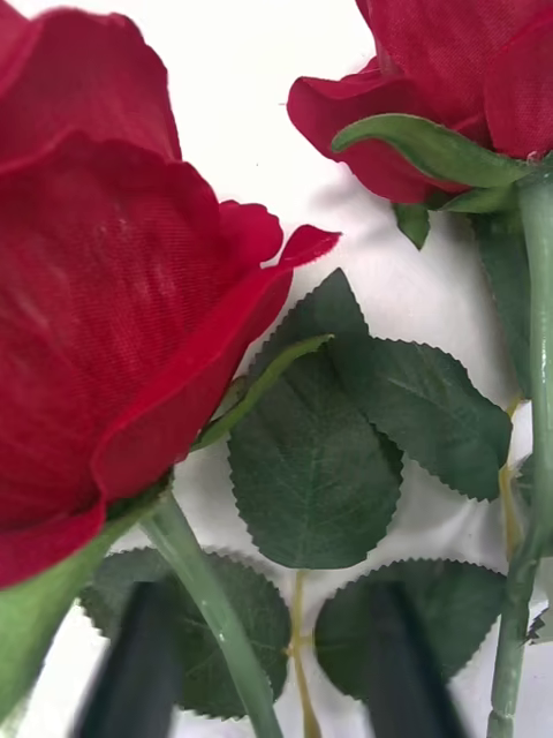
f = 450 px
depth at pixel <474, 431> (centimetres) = 11.8
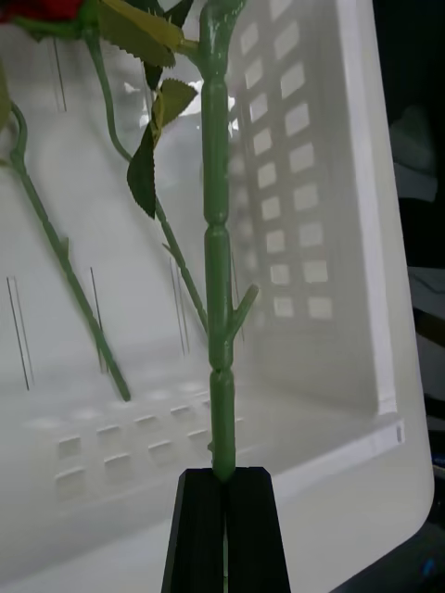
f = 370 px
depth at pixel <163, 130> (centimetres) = 25.9
